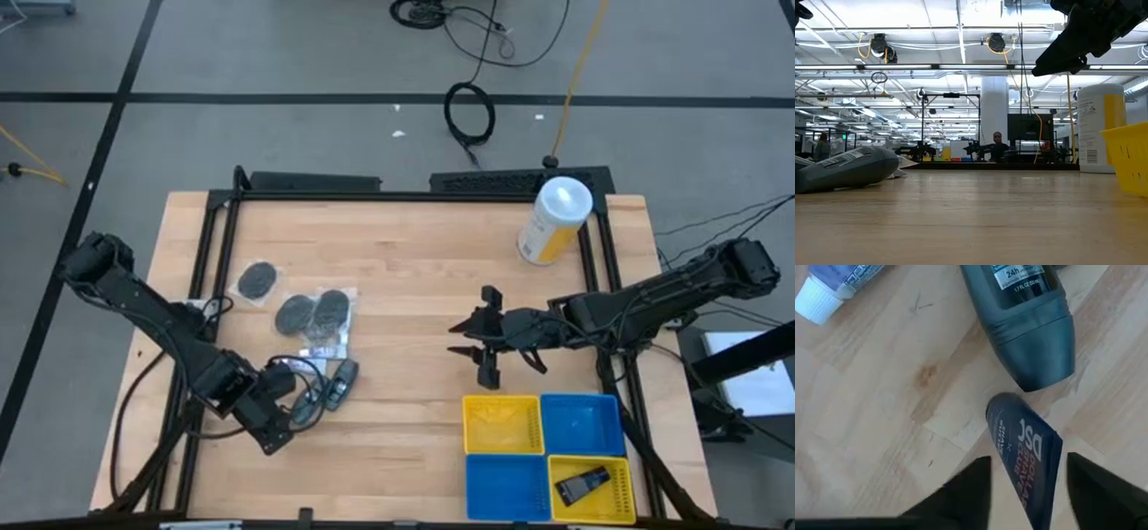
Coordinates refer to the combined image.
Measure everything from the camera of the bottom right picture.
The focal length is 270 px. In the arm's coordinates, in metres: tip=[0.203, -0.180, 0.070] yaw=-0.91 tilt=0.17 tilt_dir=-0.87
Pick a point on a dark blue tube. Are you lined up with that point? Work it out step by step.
Dark blue tube: at (1020, 449)
Where the gripper would land: (1027, 461)
Error right in the image ≈ -0.001 m
Error up in the image ≈ 0.003 m
Image right, in the arm's axes = (cos(yaw), sin(yaw)) = (cos(-0.91), sin(-0.91)) = (0.614, -0.790)
Image up, in the arm's axes = (-sin(yaw), cos(yaw)) = (0.790, 0.614)
Move = error right × image right + error up × image up = -0.001 × (0.614, -0.790) + 0.003 × (0.790, 0.614) = (0.002, 0.003) m
New position = tip + move = (0.203, -0.180) + (0.002, 0.003) = (0.205, -0.177) m
Distance to move = √(0.002² + 0.003²) = 0.004 m
Lined up (within 0.02 m)? 0.004 < 0.02, so yes
